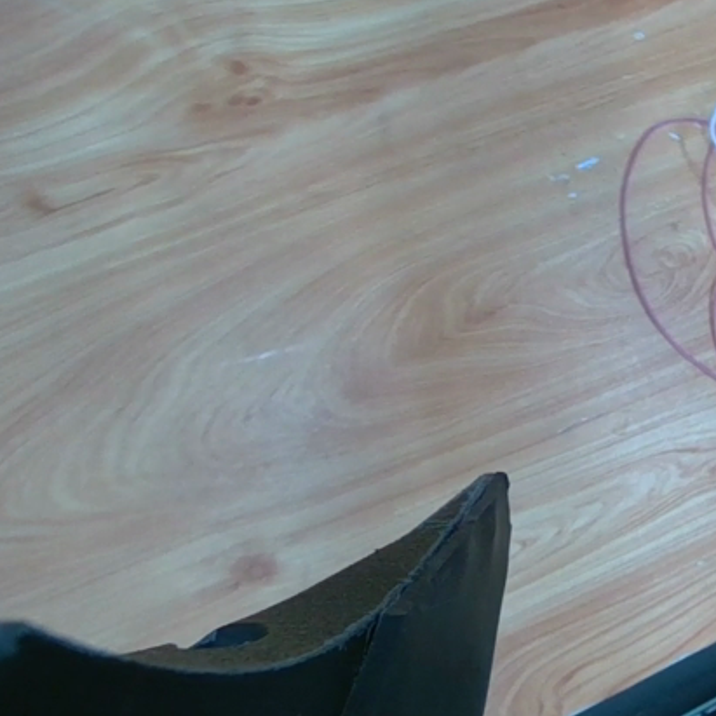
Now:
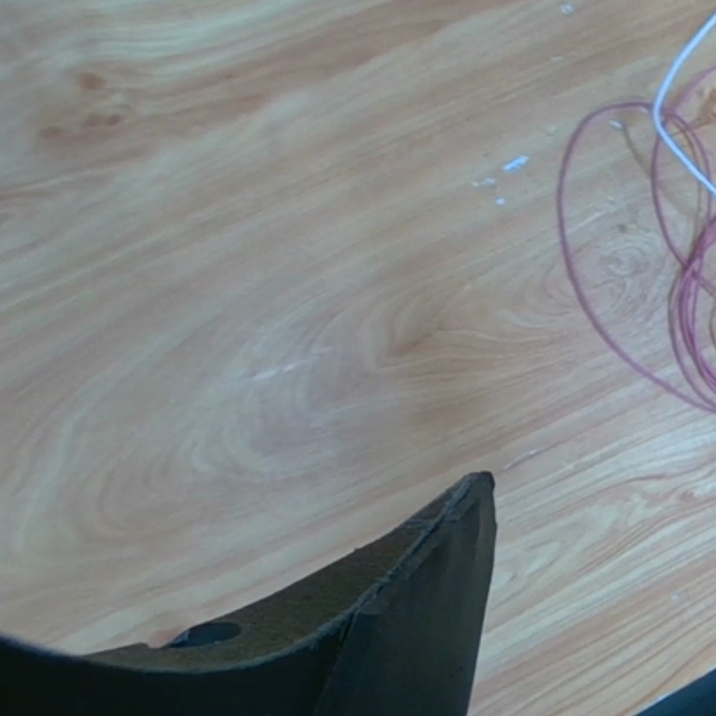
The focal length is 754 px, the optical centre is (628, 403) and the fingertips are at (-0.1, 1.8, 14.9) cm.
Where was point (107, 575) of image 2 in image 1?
[203, 501]
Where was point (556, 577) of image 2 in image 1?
[596, 535]
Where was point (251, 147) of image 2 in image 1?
[365, 132]
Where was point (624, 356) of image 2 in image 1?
[669, 339]
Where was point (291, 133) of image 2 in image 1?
[400, 123]
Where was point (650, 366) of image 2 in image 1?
[691, 350]
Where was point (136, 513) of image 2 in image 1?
[234, 446]
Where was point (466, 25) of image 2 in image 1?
[553, 43]
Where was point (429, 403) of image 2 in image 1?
[498, 367]
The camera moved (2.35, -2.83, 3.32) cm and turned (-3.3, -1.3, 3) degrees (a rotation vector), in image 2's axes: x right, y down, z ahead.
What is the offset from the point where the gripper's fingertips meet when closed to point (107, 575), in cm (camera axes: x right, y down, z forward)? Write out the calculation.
Match in image 1: (203, 501)
Lens distortion: small
Without the rotation = (203, 501) rotated by (3.3, 1.3, -3) degrees = (232, 477)
Parallax in x = 232 - 107 = 125 px
Pixels from centre = 232 - 628 = -396 px
Depth = (focal length × move right - pixels from centre × move ahead) / parallax = (754 × 2.35 - (-396) × 3.32) / 125 = (1771.9 - (-1314.72)) / 125 = 3086.62 / 125 = 24.7 cm
Right of the camera ≈ -17.3 cm
Down from the camera ≈ 5.7 cm
From the fingertips = (right, down, depth) - fingertips = (-17.3, 5.7, 24.7) - (-0.1, 1.8, 14.9) = (-17.2, 3.9, 9.8) cm
Is that point where the fingertips would close? no
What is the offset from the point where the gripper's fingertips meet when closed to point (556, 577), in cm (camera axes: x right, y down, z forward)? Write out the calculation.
Match in image 1: (596, 535)
Lens distortion: small
Without the rotation = (596, 535) rotated by (3.3, 1.3, -3) degrees = (619, 492)
Parallax in y = 492 - 577 = -85 px
Pixels from centre = 492 - 403 = 89 px
Depth = (focal length × move down - pixels from centre × move ahead) / parallax = (754 × (-2.83) - 89 × 3.32) / (-85) = (-2133.82 - 295.48) / (-85) = -2429.3 / (-85) = 28.6 cm
Right of the camera = (x - centre x) × depth / focal length = (556 - 628) × 28.6 / 754 = -2.7 cm
Down from the camera = (y - centre y) × depth / focal length = (577 - 403) × 28.6 / 754 = 6.6 cm
From the fingertips = (right, down, depth) - fingertips = (-2.7, 6.6, 28.6) - (-0.1, 1.8, 14.9) = (-2.6, 4.8, 13.7) cm
Is that point where the fingertips would close? no
